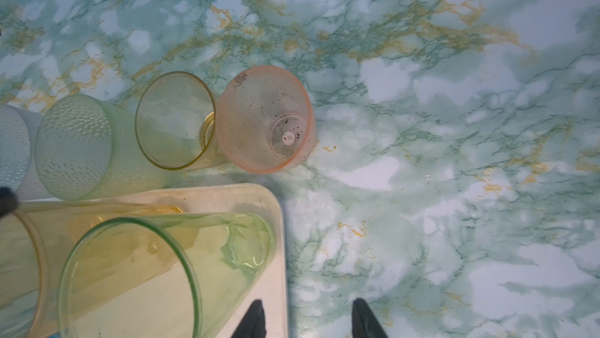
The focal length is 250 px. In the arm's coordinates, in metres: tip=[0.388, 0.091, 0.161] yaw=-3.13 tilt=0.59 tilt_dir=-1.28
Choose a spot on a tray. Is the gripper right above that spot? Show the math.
Tray: pixel (244, 198)
Going straight down, the gripper lands at: (329, 244)
Error right in the picture ≈ -0.091 m
Error up in the picture ≈ 0.041 m
Picture right, in the arm's axes = (cos(yaw), sin(yaw)) = (cos(-3.13), sin(-3.13)) = (-1.000, -0.012)
Picture up, in the arm's axes = (-sin(yaw), cos(yaw)) = (0.012, -1.000)
Move = error right × picture right + error up × picture up = -0.091 × (-1.000, -0.012) + 0.041 × (0.012, -1.000) = (0.091, -0.040) m
Target = tip + move = (0.388, 0.091) + (0.091, -0.040) = (0.479, 0.051) m
Length of the move = √(0.091² + (-0.040)²) = 0.099 m
Lined up (within 0.02 m)? 0.099 ≥ 0.02, so no
